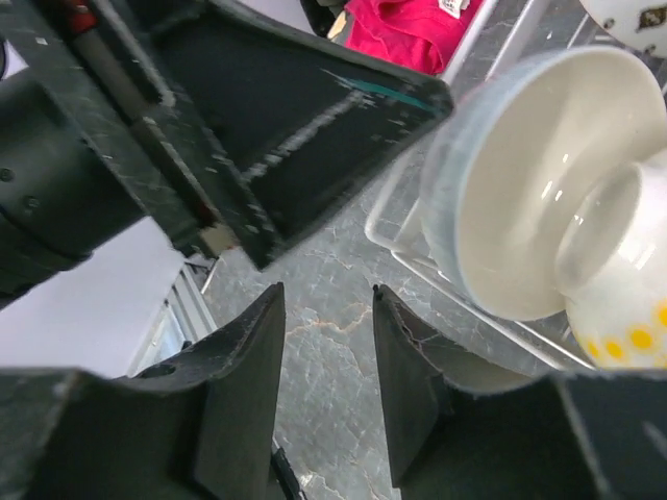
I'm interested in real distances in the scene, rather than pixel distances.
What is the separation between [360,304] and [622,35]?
0.27 meters

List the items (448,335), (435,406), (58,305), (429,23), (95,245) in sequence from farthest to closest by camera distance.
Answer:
(58,305) → (429,23) → (448,335) → (95,245) → (435,406)

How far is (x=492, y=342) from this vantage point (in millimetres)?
285

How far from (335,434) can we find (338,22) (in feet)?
1.64

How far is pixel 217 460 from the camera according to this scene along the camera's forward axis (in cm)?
6.6

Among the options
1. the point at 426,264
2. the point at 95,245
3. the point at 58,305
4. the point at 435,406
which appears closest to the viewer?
the point at 435,406

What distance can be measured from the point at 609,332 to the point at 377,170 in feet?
0.34

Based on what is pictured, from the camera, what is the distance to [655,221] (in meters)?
0.12

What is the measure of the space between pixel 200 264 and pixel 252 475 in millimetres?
598

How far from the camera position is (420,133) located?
13.2 cm

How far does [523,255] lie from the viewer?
0.18 metres

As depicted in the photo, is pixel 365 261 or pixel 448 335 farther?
pixel 365 261

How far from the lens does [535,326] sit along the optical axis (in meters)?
0.27

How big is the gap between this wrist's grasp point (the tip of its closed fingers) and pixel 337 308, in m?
0.25

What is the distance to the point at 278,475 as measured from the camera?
15.34 inches

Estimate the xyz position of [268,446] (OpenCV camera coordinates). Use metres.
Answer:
(-0.017, 0.051, 0.105)

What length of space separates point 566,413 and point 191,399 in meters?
0.04

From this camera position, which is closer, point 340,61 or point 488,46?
point 340,61

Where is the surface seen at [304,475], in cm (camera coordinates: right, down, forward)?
(-2.6, 20.7, 37.4)

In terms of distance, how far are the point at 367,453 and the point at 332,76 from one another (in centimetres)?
30.7

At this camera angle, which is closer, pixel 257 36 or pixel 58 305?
pixel 257 36

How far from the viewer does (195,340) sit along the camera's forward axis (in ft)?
1.89

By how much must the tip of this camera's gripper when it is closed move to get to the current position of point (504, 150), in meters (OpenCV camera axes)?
(0.066, -0.055, 0.003)

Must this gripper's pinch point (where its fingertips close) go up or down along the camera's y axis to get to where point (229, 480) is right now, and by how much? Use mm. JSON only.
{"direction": "down", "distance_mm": 26}

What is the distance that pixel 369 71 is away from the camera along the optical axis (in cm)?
12.1

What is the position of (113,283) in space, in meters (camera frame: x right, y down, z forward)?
(-0.334, 0.049, 0.613)

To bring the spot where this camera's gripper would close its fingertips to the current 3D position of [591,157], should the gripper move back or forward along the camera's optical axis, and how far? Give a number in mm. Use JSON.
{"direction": "forward", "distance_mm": 21}
